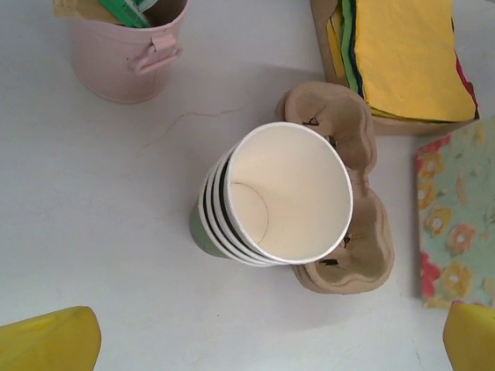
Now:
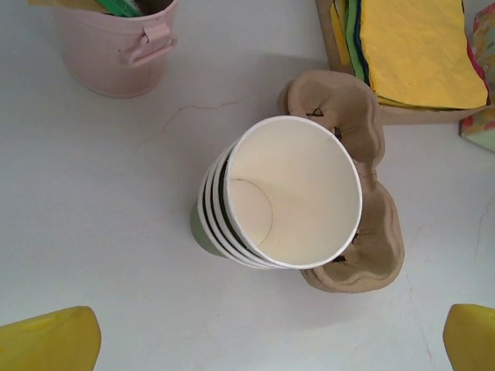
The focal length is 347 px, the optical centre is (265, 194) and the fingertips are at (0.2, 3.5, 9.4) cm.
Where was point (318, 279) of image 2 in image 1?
[311, 279]
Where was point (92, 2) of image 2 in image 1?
[107, 14]
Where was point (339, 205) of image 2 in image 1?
[332, 206]
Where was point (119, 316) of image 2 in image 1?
[117, 311]
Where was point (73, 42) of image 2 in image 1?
[84, 50]
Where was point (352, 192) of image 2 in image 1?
[343, 195]
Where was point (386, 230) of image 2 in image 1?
[377, 235]
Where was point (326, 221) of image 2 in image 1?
[319, 221]
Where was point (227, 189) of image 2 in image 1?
[227, 188]
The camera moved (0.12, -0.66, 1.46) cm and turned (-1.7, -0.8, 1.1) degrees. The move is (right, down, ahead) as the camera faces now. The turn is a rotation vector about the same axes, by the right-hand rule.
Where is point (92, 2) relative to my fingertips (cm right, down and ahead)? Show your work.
In image 1: (107, 14)
Lens distortion: small
Corrected for the turn = (107, 14) rotated by (1.7, 0.8, -1.1) degrees = (107, 5)
Parallax in x = 107 − 92 = 15 px
Pixels from centre = 107 − 265 = -158 px
Depth = (focal length × move right − pixels from centre × move ahead) ÷ parallax = (347 × 0.12 − (-158) × 1.46) ÷ 15 = (41.64 − (-230.68)) ÷ 15 = 272.32 ÷ 15 = 18.2 cm
Right of the camera ≈ -9.2 cm
Down from the camera ≈ -10.2 cm
Offset = (right, down, depth) − fingertips = (-9.2, -10.2, 18.2) − (0.2, 3.5, 9.4) = (-9.4, -13.7, 8.8) cm
Between the fingers? no
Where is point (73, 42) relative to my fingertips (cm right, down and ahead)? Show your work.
In image 1: (84, 50)
Lens distortion: small
Corrected for the turn = (84, 50) rotated by (1.7, 0.8, -1.1) degrees = (85, 42)
Parallax in x = 85 − 73 = 12 px
Pixels from centre = 85 − 265 = -180 px
Depth = (focal length × move right − pixels from centre × move ahead) ÷ parallax = (347 × 0.12 − (-180) × 1.46) ÷ 12 = (41.64 − (-262.8)) ÷ 12 = 304.44 ÷ 12 = 25.4 cm
Right of the camera ≈ -14.2 cm
Down from the camera ≈ -11.3 cm
Offset = (right, down, depth) − fingertips = (-14.2, -11.3, 25.4) − (0.2, 3.5, 9.4) = (-14.4, -14.8, 16.0) cm
Between the fingers? no
